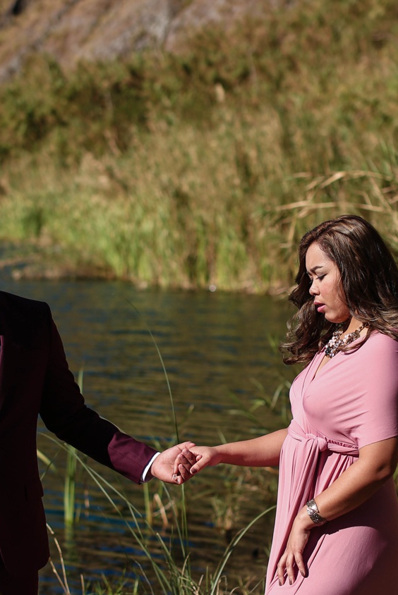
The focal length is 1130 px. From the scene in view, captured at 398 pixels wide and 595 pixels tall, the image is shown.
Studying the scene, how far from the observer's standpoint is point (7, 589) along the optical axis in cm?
280

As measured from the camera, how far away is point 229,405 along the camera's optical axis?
8460 millimetres

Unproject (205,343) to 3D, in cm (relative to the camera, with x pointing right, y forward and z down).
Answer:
(6, 1089, 45)

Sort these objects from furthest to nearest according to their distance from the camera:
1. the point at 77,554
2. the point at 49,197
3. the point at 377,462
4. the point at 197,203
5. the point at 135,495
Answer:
the point at 49,197 > the point at 197,203 > the point at 135,495 > the point at 77,554 > the point at 377,462

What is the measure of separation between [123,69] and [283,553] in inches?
1009

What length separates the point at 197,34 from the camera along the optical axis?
26831mm

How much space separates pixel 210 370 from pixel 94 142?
15240 mm

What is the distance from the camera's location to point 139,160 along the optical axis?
1663cm

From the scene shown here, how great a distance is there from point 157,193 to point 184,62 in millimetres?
11463

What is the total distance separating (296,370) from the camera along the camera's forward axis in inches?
281

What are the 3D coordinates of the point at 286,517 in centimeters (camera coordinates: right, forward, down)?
(21, 270, 53)

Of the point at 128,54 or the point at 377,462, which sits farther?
the point at 128,54

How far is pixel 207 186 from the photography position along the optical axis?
14511 mm

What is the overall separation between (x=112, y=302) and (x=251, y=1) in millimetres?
19737

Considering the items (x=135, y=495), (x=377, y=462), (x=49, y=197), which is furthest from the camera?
(x=49, y=197)

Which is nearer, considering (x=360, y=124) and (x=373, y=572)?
(x=373, y=572)

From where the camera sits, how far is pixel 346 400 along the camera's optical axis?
2621 mm

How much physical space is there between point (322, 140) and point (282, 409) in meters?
8.34

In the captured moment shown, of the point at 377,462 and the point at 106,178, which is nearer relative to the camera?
the point at 377,462

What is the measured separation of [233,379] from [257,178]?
539 cm

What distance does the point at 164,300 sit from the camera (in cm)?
1407

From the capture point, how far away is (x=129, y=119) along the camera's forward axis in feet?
83.0

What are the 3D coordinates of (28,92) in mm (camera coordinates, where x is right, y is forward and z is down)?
(-4312, 28553, -5181)
